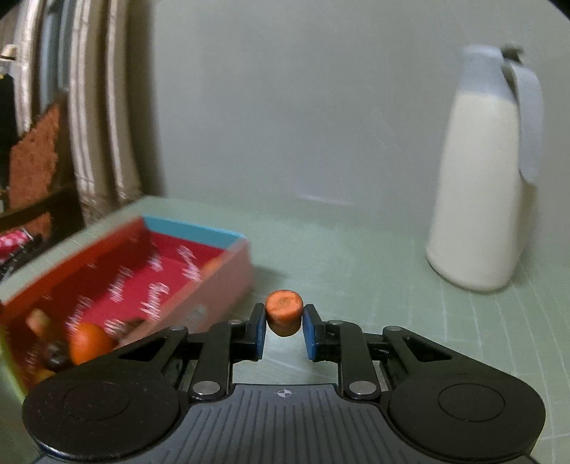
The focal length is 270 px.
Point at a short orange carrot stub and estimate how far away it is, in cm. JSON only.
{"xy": [284, 317], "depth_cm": 11.6}
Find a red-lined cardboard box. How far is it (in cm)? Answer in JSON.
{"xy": [220, 282], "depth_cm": 21.8}
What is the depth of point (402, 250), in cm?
33.2
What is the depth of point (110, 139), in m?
0.502
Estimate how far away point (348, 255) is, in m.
0.327
